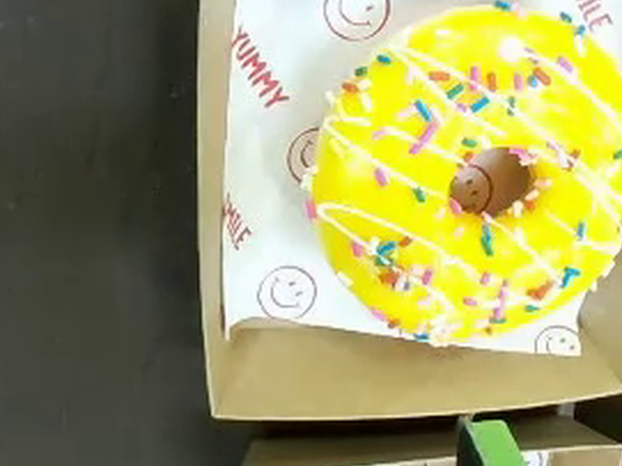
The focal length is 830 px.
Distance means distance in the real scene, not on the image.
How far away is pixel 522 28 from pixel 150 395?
0.168 metres

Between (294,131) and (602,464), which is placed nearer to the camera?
(294,131)

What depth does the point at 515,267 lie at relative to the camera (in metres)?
0.231

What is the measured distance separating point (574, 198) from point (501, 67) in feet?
0.141

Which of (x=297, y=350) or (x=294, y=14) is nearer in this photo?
(x=294, y=14)

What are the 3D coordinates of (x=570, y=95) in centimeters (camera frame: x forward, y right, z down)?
(21.5, 7.0, -3.6)

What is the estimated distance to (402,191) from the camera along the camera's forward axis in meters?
0.221

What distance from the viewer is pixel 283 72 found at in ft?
0.739

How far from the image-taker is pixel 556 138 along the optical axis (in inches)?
8.61

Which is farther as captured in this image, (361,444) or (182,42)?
(361,444)

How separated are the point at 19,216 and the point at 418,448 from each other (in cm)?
15.0

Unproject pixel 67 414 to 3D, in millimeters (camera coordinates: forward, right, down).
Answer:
(276, -84, 64)

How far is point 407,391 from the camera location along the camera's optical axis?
0.250 m

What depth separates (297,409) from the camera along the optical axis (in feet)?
0.801

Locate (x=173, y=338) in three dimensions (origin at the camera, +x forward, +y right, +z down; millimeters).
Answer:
(268, -45, 35)

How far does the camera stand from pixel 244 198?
0.238 metres

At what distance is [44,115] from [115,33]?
33 mm

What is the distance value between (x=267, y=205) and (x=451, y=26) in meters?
0.073

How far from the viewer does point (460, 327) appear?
236mm

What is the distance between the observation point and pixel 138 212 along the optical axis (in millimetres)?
248

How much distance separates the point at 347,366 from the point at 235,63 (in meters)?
0.097
